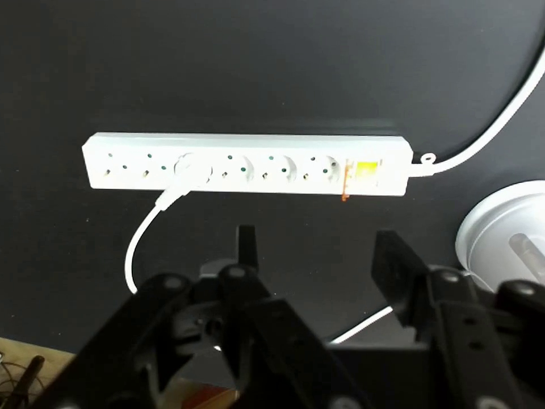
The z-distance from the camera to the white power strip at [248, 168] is 421 millimeters.
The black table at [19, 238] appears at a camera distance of 507 millimeters.
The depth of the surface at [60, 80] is 408 millimeters.
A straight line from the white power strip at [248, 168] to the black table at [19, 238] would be 320 millimeters long.
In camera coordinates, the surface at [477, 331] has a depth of 96 millimeters.
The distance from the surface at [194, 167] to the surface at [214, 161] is 21 millimeters.
